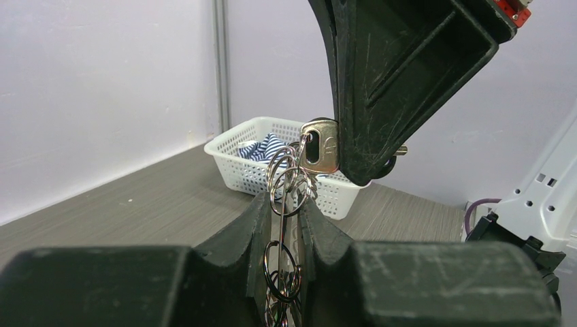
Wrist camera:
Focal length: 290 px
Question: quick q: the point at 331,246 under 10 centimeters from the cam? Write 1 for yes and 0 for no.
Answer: 1

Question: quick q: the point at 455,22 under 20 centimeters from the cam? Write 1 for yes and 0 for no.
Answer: 1

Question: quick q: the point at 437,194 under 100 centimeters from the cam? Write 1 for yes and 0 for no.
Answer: 1

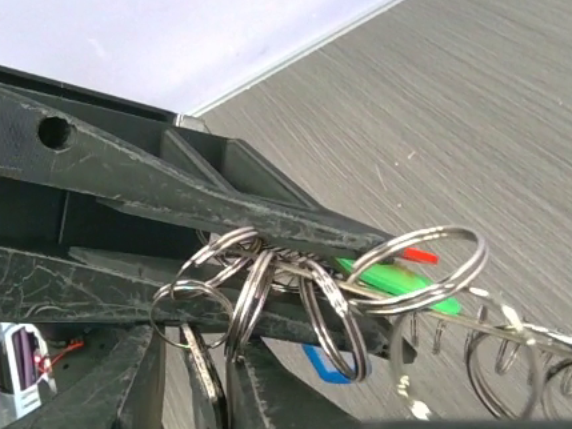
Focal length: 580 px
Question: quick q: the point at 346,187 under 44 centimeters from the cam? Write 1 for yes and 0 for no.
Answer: 0

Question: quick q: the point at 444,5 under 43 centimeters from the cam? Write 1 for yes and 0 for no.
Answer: 0

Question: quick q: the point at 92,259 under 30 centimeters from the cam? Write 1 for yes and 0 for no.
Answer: 1

